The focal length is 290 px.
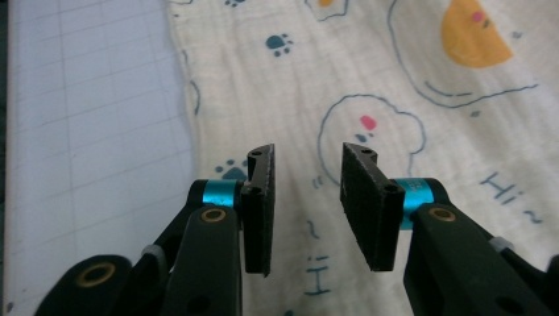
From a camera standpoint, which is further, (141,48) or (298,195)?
(141,48)

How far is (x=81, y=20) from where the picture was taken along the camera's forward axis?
0.561 ft

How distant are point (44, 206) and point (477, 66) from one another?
0.222 meters

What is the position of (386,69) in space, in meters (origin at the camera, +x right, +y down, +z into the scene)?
(0.057, -0.047, 0.152)

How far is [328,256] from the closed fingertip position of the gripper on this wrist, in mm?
34

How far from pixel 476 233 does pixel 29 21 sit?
0.241 metres

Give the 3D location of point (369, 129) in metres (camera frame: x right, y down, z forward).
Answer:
(0.043, -0.013, 0.137)

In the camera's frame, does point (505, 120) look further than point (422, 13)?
No

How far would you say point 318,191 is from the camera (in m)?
0.125

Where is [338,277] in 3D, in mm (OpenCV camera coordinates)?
(23, 46, 110)

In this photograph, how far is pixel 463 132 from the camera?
0.445 feet

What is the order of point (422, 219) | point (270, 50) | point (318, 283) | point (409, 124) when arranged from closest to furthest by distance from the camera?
point (422, 219) → point (318, 283) → point (409, 124) → point (270, 50)

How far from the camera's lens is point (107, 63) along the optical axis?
0.513 feet

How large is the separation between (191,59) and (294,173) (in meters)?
0.086

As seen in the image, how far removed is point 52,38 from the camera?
16.5 cm

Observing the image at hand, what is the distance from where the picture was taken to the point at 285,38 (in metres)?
0.161

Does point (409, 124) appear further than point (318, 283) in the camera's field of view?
Yes

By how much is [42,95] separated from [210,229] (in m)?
0.145

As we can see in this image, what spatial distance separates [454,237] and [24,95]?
0.197 m

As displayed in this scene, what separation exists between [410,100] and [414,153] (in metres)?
0.029

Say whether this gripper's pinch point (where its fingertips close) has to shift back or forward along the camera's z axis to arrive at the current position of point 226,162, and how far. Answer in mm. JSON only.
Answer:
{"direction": "forward", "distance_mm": 18}

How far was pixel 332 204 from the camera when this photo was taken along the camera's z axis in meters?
0.122

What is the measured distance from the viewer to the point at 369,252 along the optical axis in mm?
74

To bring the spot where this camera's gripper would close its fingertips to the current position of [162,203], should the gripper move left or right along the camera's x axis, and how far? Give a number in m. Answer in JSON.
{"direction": "left", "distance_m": 0.059}

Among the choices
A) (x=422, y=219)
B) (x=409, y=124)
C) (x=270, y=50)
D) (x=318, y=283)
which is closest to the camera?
(x=422, y=219)

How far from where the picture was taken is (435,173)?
127mm

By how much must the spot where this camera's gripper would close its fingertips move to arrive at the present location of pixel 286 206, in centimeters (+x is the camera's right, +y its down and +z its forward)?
(-0.6, 1.4, 1.0)
